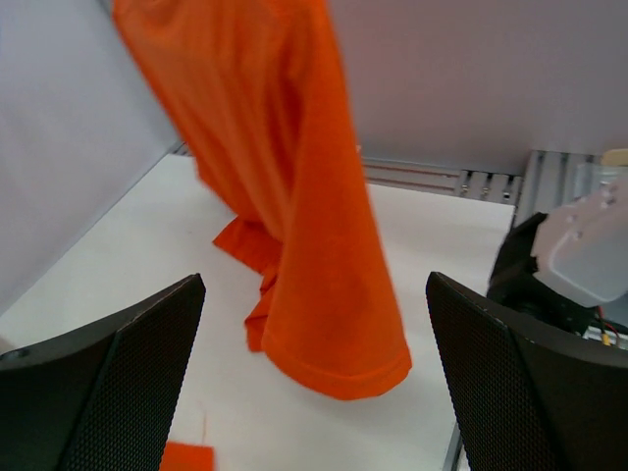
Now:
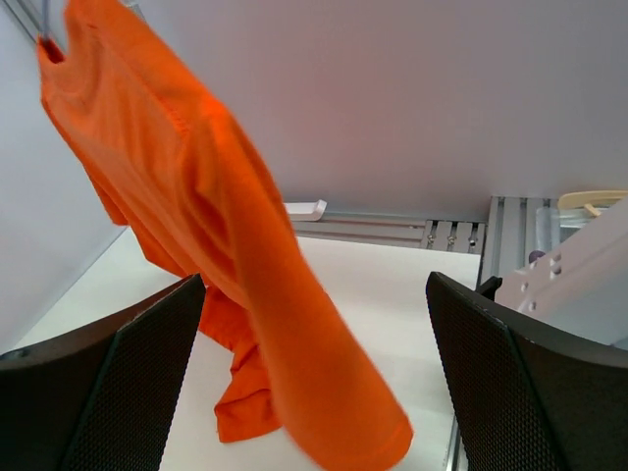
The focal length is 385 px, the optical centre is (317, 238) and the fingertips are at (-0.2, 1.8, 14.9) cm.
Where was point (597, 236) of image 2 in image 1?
out of view
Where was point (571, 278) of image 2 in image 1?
[625, 206]
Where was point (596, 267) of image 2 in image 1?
out of view
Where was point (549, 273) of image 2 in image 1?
[600, 204]
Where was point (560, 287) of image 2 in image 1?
[614, 215]
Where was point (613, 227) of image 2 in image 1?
out of view
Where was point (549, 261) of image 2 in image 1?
[601, 193]
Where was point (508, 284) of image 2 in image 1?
[554, 217]
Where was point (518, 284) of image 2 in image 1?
[565, 216]
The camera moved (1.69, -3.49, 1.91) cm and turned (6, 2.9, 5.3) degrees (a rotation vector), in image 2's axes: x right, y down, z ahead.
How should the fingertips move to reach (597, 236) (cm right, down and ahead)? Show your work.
In image 1: out of view, so can't triangulate
Depth ≈ 20.7 cm
Right of the camera ≈ 15.3 cm
Down from the camera ≈ -0.1 cm
Offset = (right, down, depth) - fingertips = (15.3, -0.1, 20.7) - (-0.2, 1.8, 14.9) = (15.5, -1.9, 5.8) cm
If I closed now, would that point be between the fingertips? no
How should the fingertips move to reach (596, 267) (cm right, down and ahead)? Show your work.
In image 1: out of view, so can't triangulate
Depth ≈ 20.0 cm
Right of the camera ≈ 14.7 cm
Down from the camera ≈ 1.5 cm
Offset = (right, down, depth) - fingertips = (14.7, 1.5, 20.0) - (-0.2, 1.8, 14.9) = (14.9, -0.3, 5.1) cm
If I closed now, would that point be between the fingertips? no
